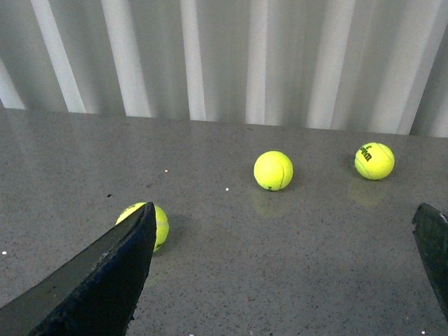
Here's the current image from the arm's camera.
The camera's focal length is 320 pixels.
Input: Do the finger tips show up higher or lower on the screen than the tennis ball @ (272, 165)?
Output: The finger tips are lower in the image.
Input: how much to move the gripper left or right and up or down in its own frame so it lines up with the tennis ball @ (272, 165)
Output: Move 2.3 centimetres to the right and 21.4 centimetres down.
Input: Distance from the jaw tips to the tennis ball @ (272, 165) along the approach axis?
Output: Looks like 36.2 centimetres.
